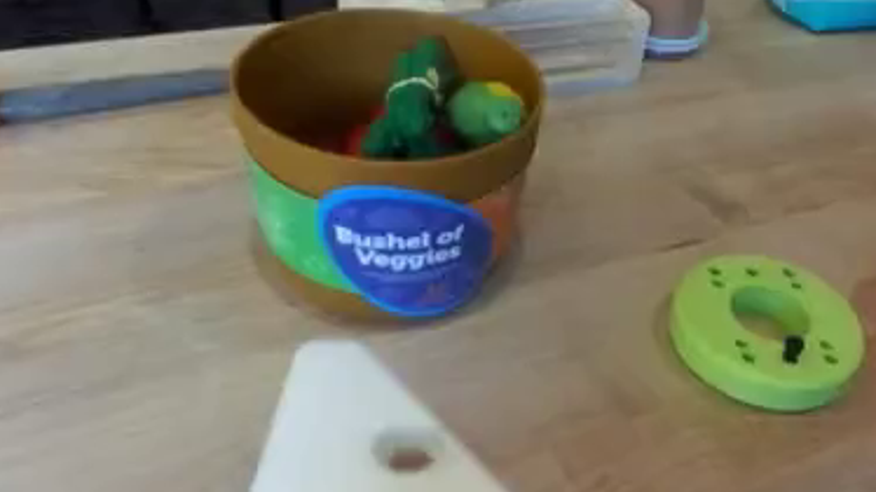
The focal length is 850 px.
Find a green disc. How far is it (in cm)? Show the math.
Location: (783, 371)
Endpoints: (674, 298), (858, 367)
Span in pixels = √((858 - 674)² + (367 - 298)²) = 197 px
Physical span ≈ 8.6 cm
Depth = focal length · physical span / span in pixels = 850 · 8.6 / 197 = 37.1 cm
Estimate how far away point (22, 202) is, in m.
0.43
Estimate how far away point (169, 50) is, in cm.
57.1
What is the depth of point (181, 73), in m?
0.54
